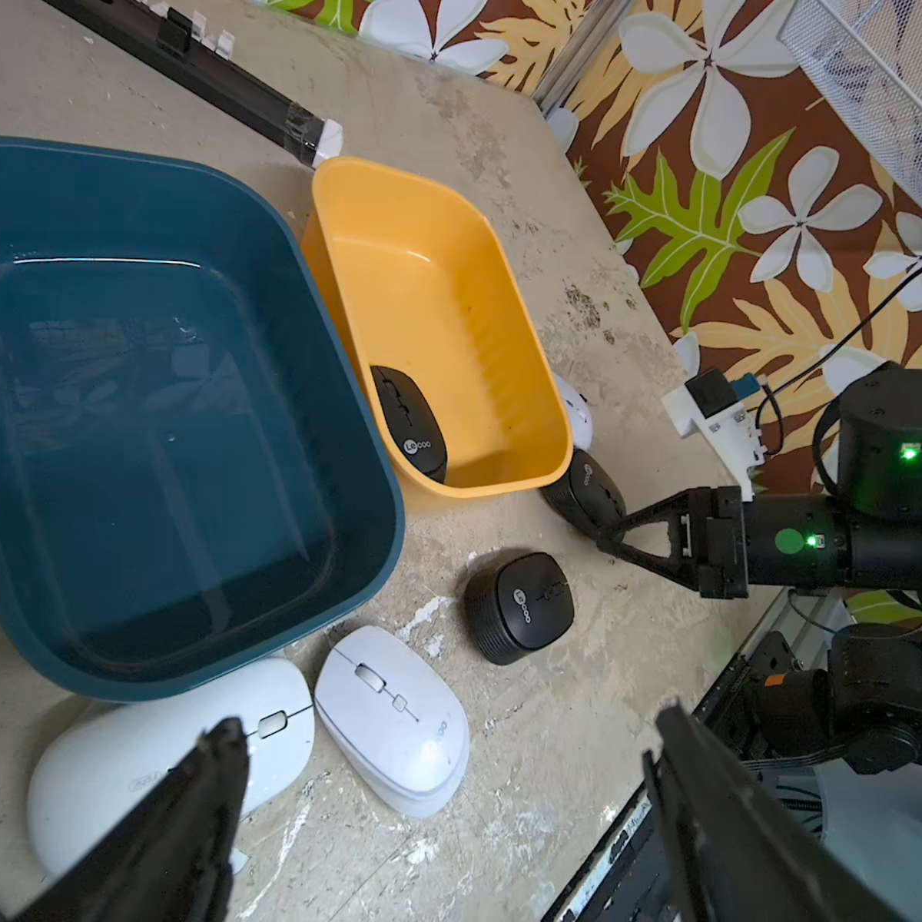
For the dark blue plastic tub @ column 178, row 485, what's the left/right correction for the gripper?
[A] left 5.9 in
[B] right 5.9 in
[A] left 5.9 in
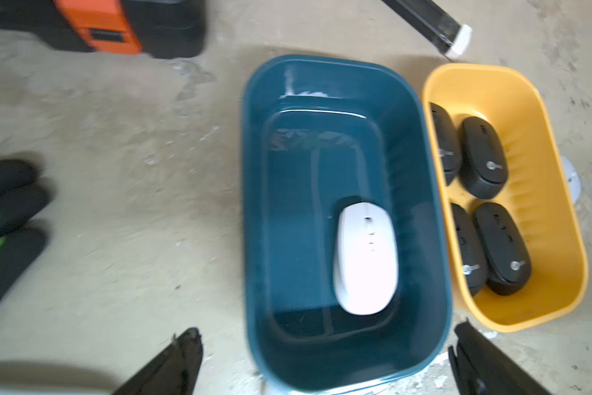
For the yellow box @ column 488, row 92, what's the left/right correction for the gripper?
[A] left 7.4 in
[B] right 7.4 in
[B] right 7.4 in
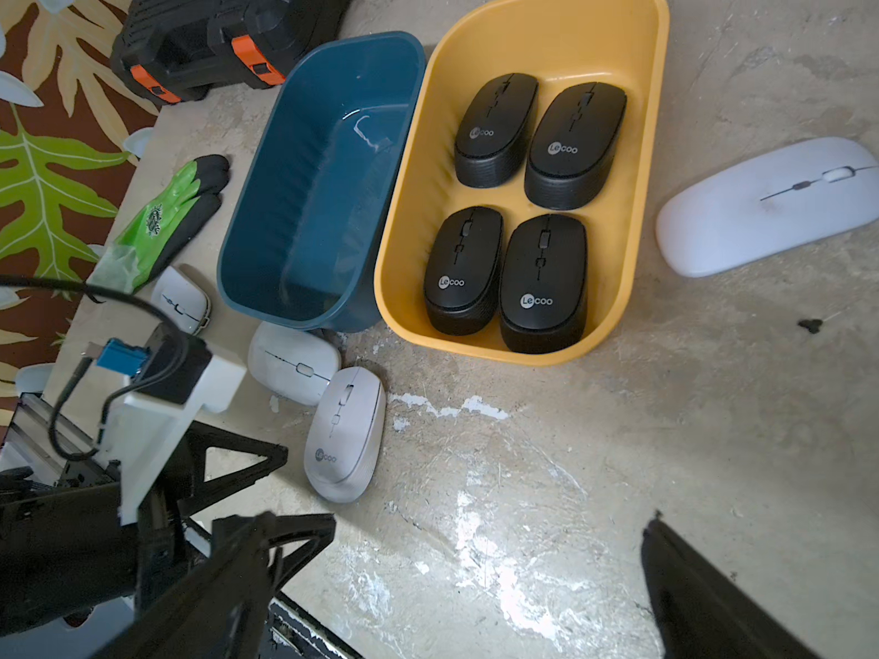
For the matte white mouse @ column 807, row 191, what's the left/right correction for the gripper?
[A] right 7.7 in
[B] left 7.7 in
[A] right 7.7 in
